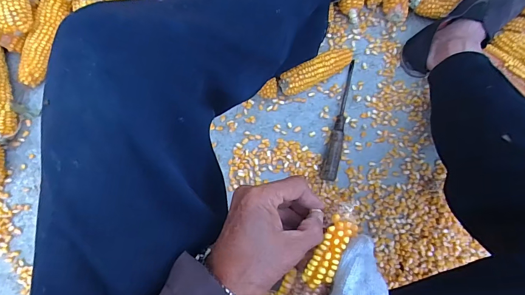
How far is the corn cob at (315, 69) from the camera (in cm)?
63.5
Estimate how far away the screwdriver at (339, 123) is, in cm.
62.8
